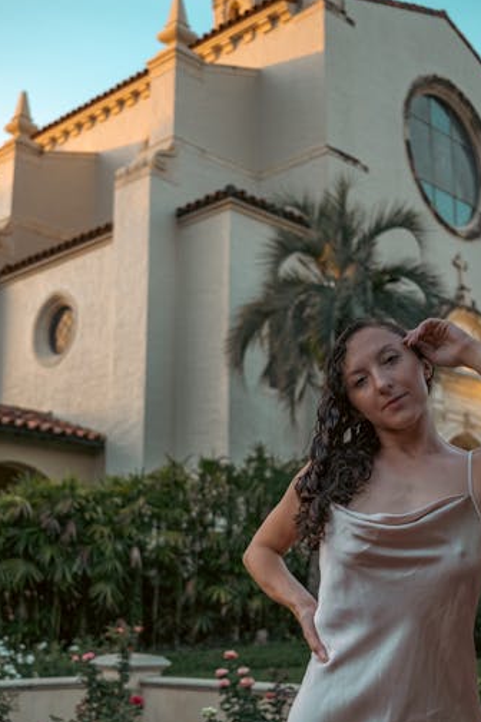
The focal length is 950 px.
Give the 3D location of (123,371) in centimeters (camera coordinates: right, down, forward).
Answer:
(-216, 20, 1752)

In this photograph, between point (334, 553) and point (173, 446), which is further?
point (173, 446)

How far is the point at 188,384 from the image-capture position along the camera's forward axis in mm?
17338

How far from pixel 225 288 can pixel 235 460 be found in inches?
125

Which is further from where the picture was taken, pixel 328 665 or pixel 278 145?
pixel 278 145

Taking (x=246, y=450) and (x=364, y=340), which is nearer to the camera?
(x=364, y=340)

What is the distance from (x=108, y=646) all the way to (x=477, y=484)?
8.45m

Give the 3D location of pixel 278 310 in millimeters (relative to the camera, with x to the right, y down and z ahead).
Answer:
(568, -761, 14192)

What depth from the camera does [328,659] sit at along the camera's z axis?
6.75ft

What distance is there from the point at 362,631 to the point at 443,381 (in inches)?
752

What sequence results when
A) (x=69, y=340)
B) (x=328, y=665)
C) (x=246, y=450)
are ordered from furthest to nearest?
(x=69, y=340)
(x=246, y=450)
(x=328, y=665)

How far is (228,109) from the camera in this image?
2052 centimetres

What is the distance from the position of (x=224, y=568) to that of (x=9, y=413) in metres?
5.70

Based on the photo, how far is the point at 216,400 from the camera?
16.7 m

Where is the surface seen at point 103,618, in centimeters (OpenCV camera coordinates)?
(-190, 358, 1318)

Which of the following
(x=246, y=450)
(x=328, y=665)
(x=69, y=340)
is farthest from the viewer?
(x=69, y=340)

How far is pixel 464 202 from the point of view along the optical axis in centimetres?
2395

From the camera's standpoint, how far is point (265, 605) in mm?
13552

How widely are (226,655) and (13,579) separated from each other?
7.42 meters

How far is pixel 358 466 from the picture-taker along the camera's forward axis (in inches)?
87.9

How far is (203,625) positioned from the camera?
13499 mm

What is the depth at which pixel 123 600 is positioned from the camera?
13196 mm

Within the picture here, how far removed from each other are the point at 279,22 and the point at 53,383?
31.4 feet
